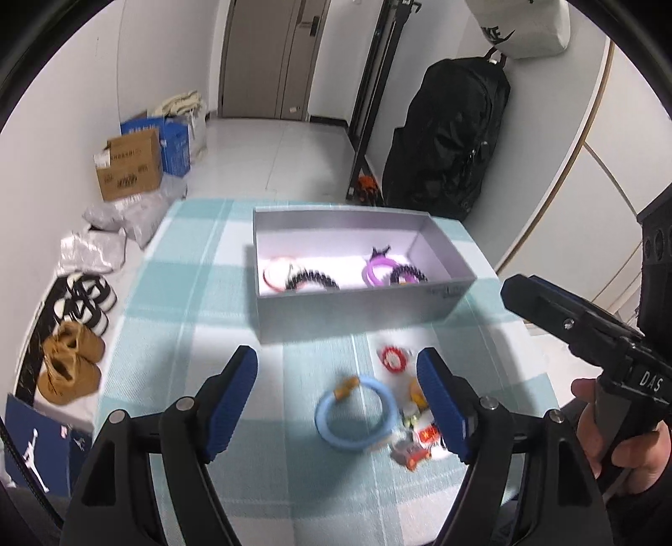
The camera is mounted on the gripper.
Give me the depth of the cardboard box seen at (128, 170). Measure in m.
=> 0.657 m
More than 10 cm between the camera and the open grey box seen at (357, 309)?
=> yes
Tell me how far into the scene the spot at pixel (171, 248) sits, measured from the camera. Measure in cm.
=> 23.6 cm
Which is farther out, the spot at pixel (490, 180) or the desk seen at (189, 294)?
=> the spot at pixel (490, 180)
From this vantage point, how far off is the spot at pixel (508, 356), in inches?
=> 8.9 in
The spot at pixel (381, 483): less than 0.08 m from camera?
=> no
